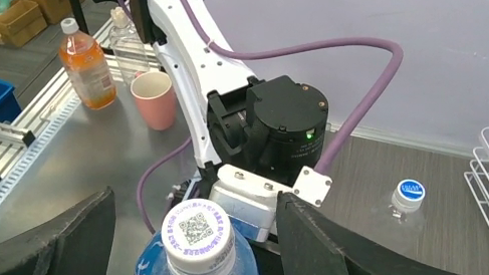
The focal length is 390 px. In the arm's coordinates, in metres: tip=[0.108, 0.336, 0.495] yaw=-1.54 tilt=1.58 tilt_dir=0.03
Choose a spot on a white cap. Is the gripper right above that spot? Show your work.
White cap: pixel (196, 227)
Going straight down, the gripper lands at: (197, 221)
Offset right in the image ≈ 0.000 m
Offset up in the image ≈ -0.002 m
Image right, in the arm's axes = (cos(yaw), sin(yaw)) = (cos(-1.54), sin(-1.54)) = (0.031, -1.000)
Image up, in the arm's axes = (-sin(yaw), cos(yaw)) = (1.000, 0.031)
Move = offset right × image right + offset up × image up = 0.000 × (0.031, -1.000) + (-0.002) × (1.000, 0.031) = (-0.002, 0.000) m
Target = tip + move = (0.108, 0.336) + (-0.002, 0.000) = (0.106, 0.336) m
Distance to move = √((-0.002)² + 0.000²) = 0.002 m
Lined up (within 0.02 m)? 0.002 < 0.02, so yes
